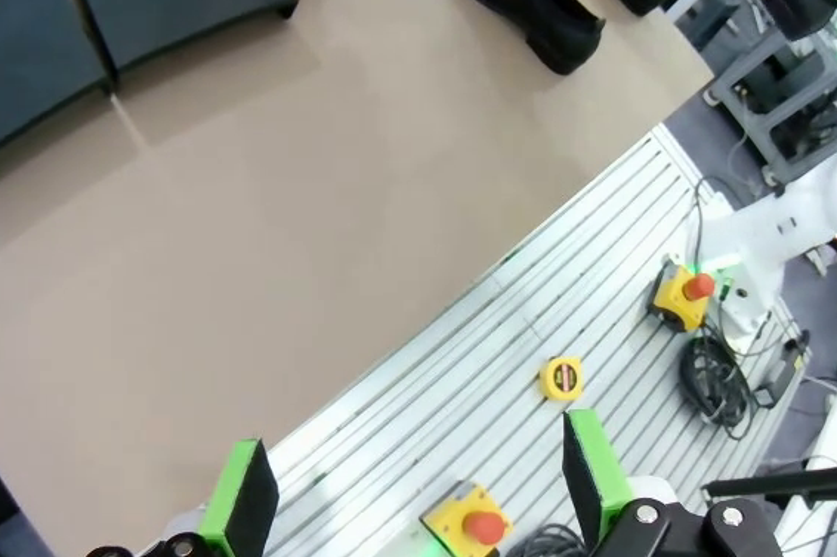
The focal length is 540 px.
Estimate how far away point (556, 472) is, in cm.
68.6
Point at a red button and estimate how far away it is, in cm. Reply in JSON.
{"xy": [484, 526], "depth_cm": 54.0}
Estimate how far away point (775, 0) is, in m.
0.48
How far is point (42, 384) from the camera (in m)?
0.40
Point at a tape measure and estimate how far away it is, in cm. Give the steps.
Location: (559, 378)
Endpoints: (560, 358), (560, 399)
Size in the image = 399 - 358 = 41 px
Physical size ≈ 5.6 cm
Distance from the camera = focal length × physical size / size in the image = 540 × 5.6 / 41 = 73.8 cm
